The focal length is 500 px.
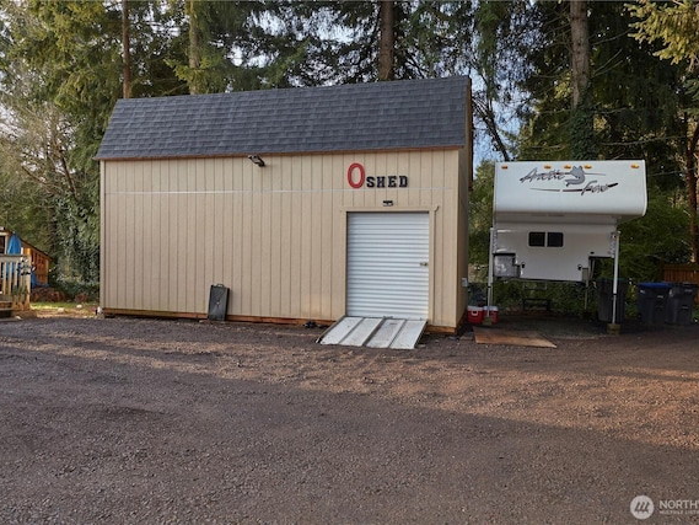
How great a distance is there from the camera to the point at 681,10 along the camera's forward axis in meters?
5.86

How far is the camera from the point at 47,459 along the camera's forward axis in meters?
3.08

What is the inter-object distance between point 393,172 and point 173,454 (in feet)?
21.1

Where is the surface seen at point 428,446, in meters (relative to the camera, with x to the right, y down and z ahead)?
(0.53, 1.25, 3.43)

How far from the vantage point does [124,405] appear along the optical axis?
4233mm

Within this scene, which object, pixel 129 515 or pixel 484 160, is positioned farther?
pixel 484 160

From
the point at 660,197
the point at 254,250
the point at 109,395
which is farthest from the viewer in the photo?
the point at 660,197

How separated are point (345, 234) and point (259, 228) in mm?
1652

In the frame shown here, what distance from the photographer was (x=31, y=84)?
1594cm

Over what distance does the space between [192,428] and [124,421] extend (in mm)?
563

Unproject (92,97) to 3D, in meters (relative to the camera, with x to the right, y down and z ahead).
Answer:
(-7.45, -4.78, 14.66)

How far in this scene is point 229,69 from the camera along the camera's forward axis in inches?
530

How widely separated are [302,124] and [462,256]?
393 cm

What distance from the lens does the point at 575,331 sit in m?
9.28

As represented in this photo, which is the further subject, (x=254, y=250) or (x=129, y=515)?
(x=254, y=250)

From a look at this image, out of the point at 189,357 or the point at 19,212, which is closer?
the point at 189,357

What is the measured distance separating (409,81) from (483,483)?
7.92 metres

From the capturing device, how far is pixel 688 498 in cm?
269

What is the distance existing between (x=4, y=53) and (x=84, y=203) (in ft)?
16.9

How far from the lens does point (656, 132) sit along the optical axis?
13.7m

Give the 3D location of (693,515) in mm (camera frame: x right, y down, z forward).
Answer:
(1717, 1263, 2515)

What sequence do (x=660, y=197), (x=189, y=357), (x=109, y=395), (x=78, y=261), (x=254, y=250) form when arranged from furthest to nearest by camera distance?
(x=78, y=261) → (x=660, y=197) → (x=254, y=250) → (x=189, y=357) → (x=109, y=395)

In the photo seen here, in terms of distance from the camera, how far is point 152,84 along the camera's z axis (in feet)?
50.4
